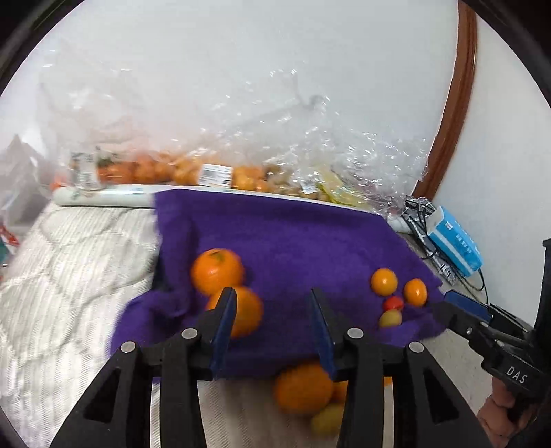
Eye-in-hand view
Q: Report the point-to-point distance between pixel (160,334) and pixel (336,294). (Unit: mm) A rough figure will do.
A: 178 millimeters.
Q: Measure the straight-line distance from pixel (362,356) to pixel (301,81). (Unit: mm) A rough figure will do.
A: 442 millimeters.
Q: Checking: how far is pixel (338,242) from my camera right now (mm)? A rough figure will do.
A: 295 millimeters.
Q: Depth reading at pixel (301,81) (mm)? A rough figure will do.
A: 328 millimeters.
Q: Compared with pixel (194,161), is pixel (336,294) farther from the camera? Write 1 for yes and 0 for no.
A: 0
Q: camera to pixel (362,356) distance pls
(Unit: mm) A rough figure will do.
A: 62 millimeters.
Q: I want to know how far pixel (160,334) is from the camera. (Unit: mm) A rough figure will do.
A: 121 millimeters.
